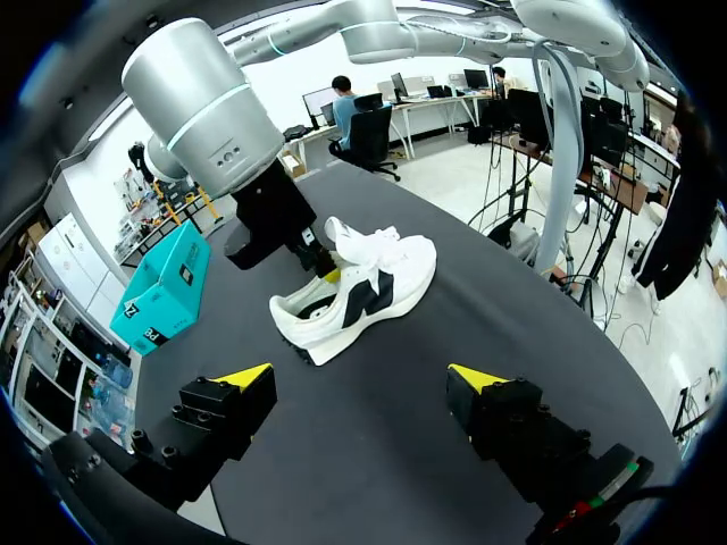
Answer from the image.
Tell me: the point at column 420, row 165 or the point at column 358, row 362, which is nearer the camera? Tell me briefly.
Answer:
That's the point at column 358, row 362.
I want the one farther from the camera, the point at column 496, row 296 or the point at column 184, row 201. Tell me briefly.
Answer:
Looks like the point at column 184, row 201.
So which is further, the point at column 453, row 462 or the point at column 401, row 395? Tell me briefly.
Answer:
The farther one is the point at column 401, row 395.
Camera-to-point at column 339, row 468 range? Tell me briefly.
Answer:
Close to 0.235 m.
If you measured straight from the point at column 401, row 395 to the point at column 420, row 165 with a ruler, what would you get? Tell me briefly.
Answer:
Around 2.931 m.
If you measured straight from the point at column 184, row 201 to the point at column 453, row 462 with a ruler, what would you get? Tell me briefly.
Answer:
approx 3.218 m
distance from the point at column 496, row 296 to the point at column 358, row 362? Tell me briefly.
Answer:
My estimate is 0.244 m.
